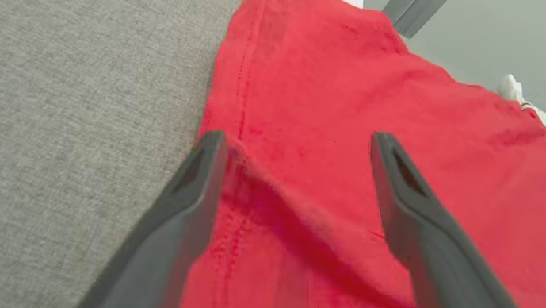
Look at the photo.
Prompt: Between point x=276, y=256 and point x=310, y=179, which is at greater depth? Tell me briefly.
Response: When point x=276, y=256 and point x=310, y=179 are compared by camera distance, the farther is point x=310, y=179.

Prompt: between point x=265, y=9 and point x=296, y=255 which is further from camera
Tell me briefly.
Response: Of point x=265, y=9 and point x=296, y=255, the one with the larger depth is point x=265, y=9.

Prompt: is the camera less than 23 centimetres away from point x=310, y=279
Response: Yes.

